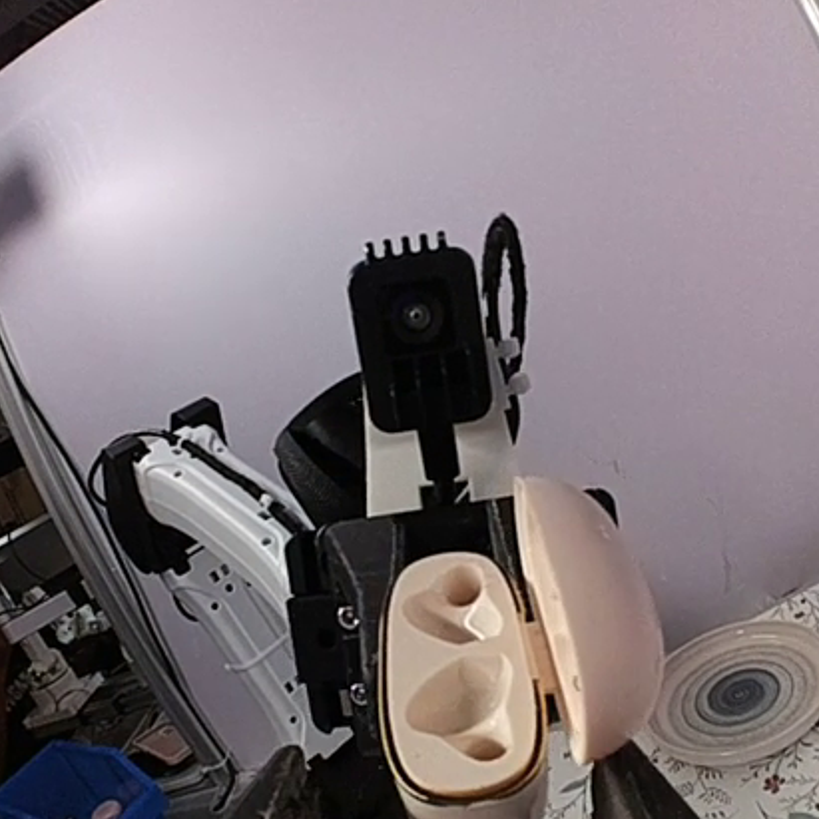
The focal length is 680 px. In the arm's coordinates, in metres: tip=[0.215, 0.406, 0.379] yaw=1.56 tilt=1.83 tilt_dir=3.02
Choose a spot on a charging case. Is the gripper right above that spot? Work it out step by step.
Charging case: at (475, 656)
Where the gripper would land: (454, 773)
Gap right in the picture ≈ 0.010 m
Gap up in the picture ≈ 0.003 m
Picture right, in the arm's axes = (cos(yaw), sin(yaw)) = (cos(1.56), sin(1.56)) = (0.011, 1.000)
Picture up, in the arm's axes = (-sin(yaw), cos(yaw)) = (-1.000, 0.011)
Move = gap right × picture right + gap up × picture up = 0.010 × (0.011, 1.000) + 0.003 × (-1.000, 0.011) = (-0.003, 0.010) m
New position = tip + move = (0.215, 0.406) + (-0.003, 0.010) = (0.212, 0.416) m
Distance to move = √((-0.003)² + 0.010²) = 0.010 m
Lined up (within 0.02 m)? 0.010 < 0.02, so yes
